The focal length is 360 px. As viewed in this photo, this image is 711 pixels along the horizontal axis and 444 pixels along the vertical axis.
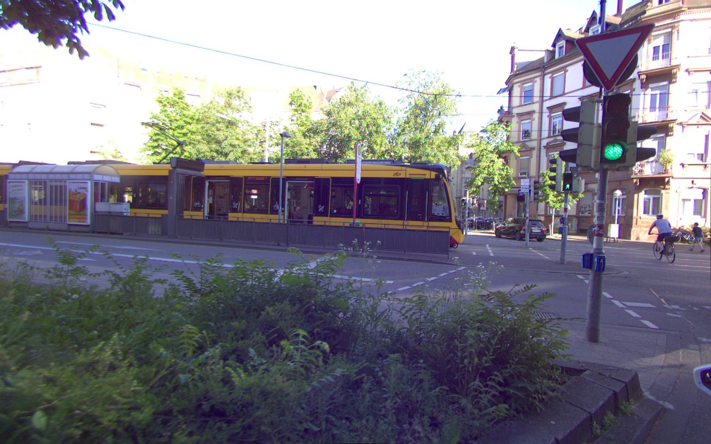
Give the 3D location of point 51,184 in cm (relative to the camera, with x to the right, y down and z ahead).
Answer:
(-1391, -175, 1653)

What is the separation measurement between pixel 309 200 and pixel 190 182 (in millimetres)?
5509

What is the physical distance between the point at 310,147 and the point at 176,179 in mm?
22207

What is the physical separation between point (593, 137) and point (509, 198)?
3632 cm

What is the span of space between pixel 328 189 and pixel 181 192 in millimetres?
7480

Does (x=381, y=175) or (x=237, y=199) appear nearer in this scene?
(x=381, y=175)

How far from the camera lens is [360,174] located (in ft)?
47.4

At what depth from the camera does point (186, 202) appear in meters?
17.1

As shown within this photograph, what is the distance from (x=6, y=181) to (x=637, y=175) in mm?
38924

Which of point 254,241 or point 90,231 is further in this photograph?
point 90,231

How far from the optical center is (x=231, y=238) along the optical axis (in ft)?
45.7

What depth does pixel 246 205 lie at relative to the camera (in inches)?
724

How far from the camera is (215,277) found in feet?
23.5

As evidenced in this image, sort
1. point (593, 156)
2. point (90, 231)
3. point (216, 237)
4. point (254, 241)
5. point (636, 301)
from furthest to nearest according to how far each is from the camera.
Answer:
point (90, 231) > point (216, 237) > point (254, 241) > point (636, 301) > point (593, 156)

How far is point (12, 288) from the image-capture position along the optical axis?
3.91 meters

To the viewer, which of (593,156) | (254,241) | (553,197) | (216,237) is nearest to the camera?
(593,156)

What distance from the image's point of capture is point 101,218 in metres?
15.6

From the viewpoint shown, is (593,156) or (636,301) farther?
(636,301)

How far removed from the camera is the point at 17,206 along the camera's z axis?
1709 centimetres

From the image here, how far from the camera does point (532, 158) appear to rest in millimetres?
36876

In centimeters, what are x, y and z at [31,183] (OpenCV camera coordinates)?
(-1514, -185, 1689)

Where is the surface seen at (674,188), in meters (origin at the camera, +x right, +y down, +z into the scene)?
(22.65, -2.50, 26.06)

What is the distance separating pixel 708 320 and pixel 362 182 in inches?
423
